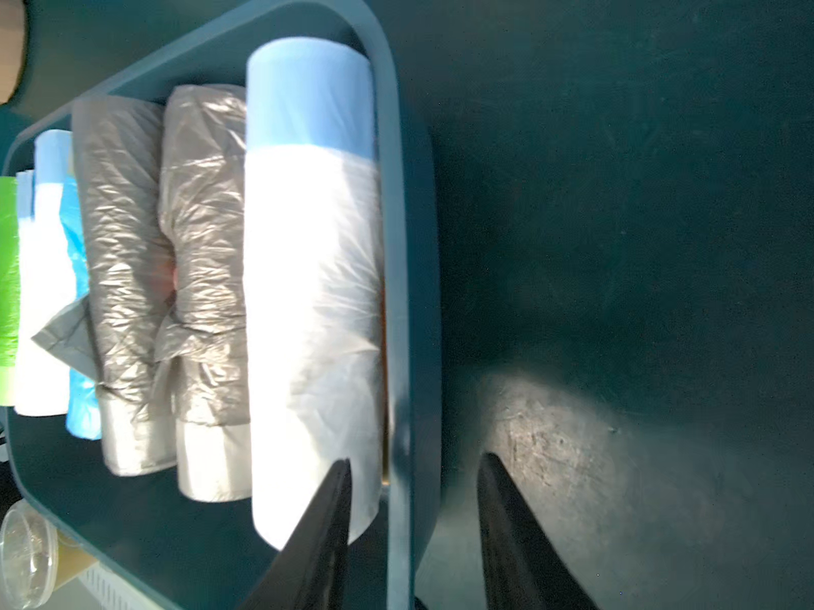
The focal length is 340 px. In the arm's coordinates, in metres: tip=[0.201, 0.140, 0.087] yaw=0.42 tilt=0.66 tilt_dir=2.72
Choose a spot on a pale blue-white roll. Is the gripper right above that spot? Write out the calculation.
Pale blue-white roll: pixel (313, 232)
Spot straight below the gripper: (486, 407)
Gap right in the picture: about -0.031 m
Gap up in the picture: about 0.068 m
Picture right, in the arm's axes = (cos(yaw), sin(yaw)) = (cos(0.42), sin(0.42)) = (0.913, 0.408)
Picture up, in the arm's axes = (-sin(yaw), cos(yaw)) = (-0.408, 0.913)
Move = gap right * picture right + gap up * picture up = -0.031 * (0.913, 0.408) + 0.068 * (-0.408, 0.913) = (-0.056, 0.049) m
New position = tip + move = (0.201, 0.140) + (-0.056, 0.049) = (0.145, 0.189) m
Length of the move = sqrt((-0.056)^2 + 0.049^2) = 0.074 m
Lined up (within 0.02 m)? 0.074 >= 0.02, so no
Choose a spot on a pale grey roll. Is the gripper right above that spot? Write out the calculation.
Pale grey roll: pixel (116, 125)
Spot straight below the gripper: (486, 407)
Gap right in the picture: about -0.129 m
Gap up in the picture: about 0.115 m
Picture right, in the arm's axes = (cos(yaw), sin(yaw)) = (cos(0.42), sin(0.42)) = (0.913, 0.408)
Picture up, in the arm's axes = (-sin(yaw), cos(yaw)) = (-0.408, 0.913)
Move = gap right * picture right + gap up * picture up = -0.129 * (0.913, 0.408) + 0.115 * (-0.408, 0.913) = (-0.165, 0.052) m
New position = tip + move = (0.201, 0.140) + (-0.165, 0.052) = (0.036, 0.192) m
Length of the move = sqrt((-0.165)^2 + 0.052^2) = 0.173 m
Lined up (within 0.02 m)? 0.173 >= 0.02, so no
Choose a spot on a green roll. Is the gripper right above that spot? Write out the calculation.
Green roll: pixel (1, 187)
Spot straight below the gripper: (486, 407)
Gap right in the picture: about -0.297 m
Gap up in the picture: about 0.115 m
Picture right, in the arm's axes = (cos(yaw), sin(yaw)) = (cos(0.42), sin(0.42)) = (0.913, 0.408)
Picture up, in the arm's axes = (-sin(yaw), cos(yaw)) = (-0.408, 0.913)
Move = gap right * picture right + gap up * picture up = -0.297 * (0.913, 0.408) + 0.115 * (-0.408, 0.913) = (-0.318, -0.016) m
New position = tip + move = (0.201, 0.140) + (-0.318, -0.016) = (-0.117, 0.124) m
Length of the move = sqrt((-0.318)^2 + (-0.016)^2) = 0.318 m
Lined up (within 0.02 m)? 0.318 >= 0.02, so no
